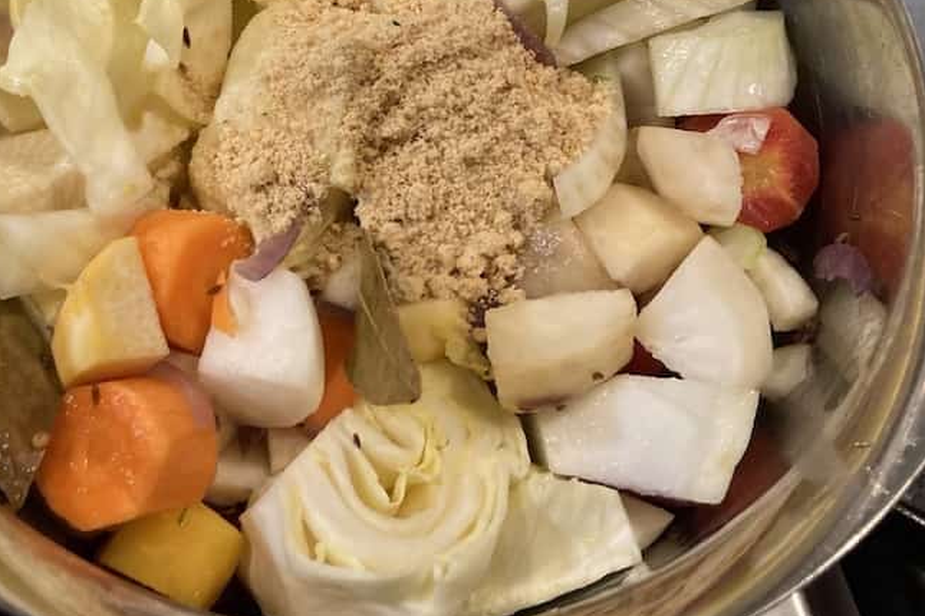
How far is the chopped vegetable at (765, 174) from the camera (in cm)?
23.5
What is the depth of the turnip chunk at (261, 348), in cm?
21.1
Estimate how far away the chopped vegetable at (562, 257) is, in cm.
22.8
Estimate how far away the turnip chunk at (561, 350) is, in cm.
21.6
